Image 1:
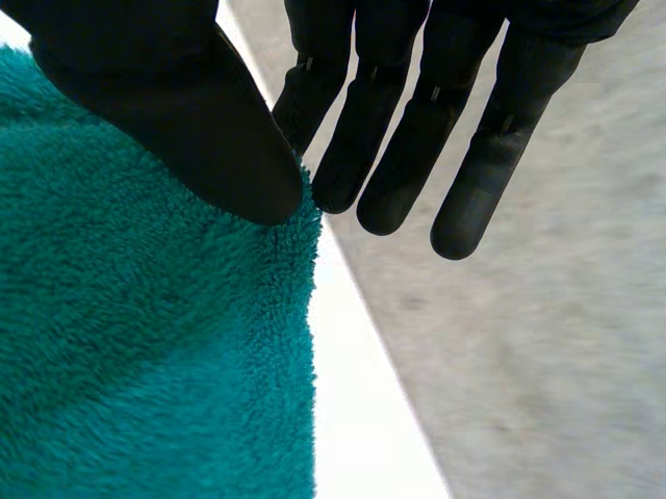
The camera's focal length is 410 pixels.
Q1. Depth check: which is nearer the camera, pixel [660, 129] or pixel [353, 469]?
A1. Pixel [353, 469].

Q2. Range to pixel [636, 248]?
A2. ~19.2 inches.

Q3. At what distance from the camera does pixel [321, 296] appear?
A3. ~20.8 inches.

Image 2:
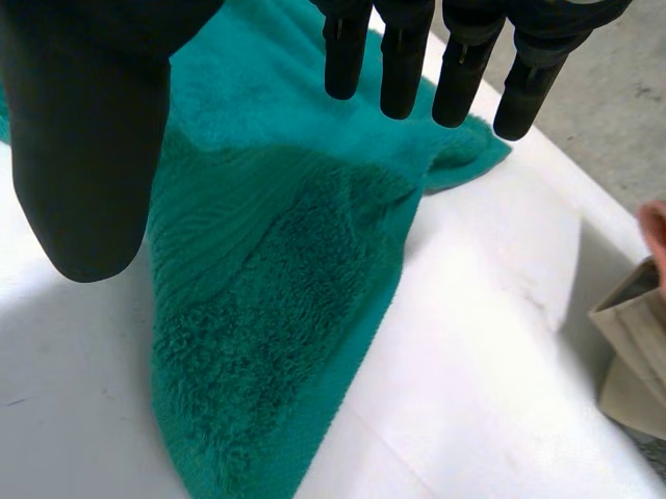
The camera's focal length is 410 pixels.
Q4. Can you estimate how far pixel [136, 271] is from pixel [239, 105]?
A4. ~4.5 inches.

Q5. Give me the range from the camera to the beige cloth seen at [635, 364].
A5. ~8.1 inches.

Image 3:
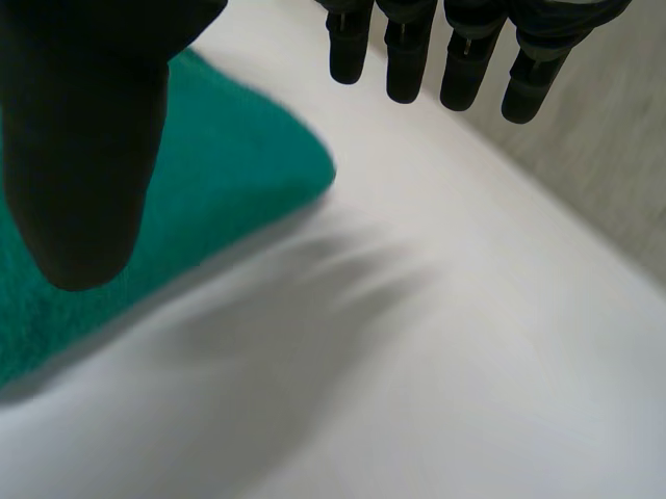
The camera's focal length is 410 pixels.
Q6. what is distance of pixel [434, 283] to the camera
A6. ~11.3 inches.

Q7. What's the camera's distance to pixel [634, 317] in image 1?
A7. ~19.0 inches.

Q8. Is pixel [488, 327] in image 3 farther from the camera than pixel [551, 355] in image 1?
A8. No.

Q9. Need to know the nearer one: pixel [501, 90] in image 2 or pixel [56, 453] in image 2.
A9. Pixel [56, 453] in image 2.

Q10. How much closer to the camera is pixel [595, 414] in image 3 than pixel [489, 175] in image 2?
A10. 3.4 inches.

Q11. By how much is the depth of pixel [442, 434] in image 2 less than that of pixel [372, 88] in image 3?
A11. 15.2 inches.

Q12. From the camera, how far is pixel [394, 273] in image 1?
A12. ~24.5 inches.

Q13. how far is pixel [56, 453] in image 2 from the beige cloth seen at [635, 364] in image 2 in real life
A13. ~9.6 inches.

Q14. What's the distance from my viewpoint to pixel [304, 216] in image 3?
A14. ~10.8 inches.

